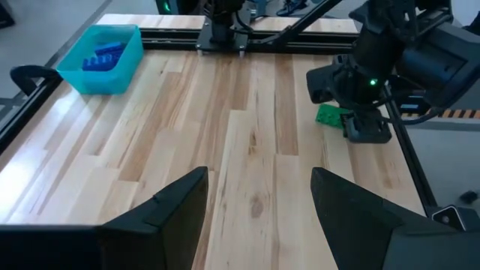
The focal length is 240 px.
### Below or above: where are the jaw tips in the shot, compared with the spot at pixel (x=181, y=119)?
below

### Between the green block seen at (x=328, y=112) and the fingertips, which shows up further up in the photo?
the green block seen at (x=328, y=112)

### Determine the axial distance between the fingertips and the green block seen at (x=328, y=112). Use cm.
34.2

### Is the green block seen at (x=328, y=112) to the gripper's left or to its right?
right

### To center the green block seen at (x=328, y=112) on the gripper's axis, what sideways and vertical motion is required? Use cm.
15.0 right, 5.6 down

